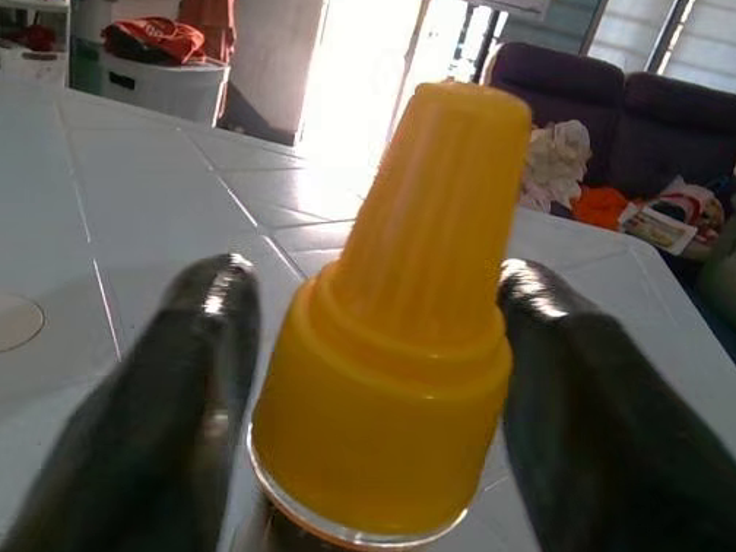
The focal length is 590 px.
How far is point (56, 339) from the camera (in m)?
0.248
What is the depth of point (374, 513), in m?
0.069
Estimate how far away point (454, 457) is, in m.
0.068
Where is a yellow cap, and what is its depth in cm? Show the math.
Pixel: (402, 332)
Opposite edges: (341, 525), (481, 87)
Size in pixels = sqrt((481 - 341)**2 + (525 - 87)**2) = 460 px
Actual size ~ 5.3 cm
Distance = focal length * actual size / size in pixels = 590 * 5.3 / 460 = 6.8 cm
